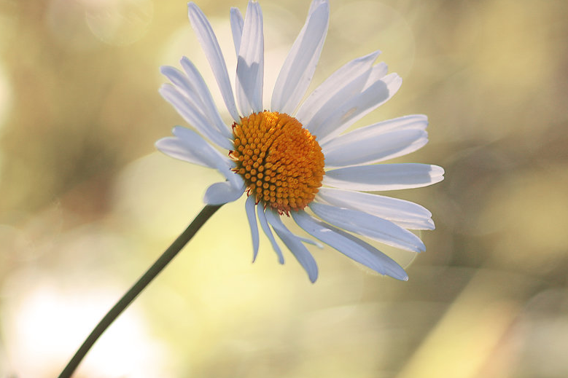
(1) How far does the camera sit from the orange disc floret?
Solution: 0.097 m
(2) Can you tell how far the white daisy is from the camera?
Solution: 0.100 m
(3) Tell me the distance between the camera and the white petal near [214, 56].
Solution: 0.090 m
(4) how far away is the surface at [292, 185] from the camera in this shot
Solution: 0.098 m
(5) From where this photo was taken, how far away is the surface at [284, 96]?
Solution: 0.108 m
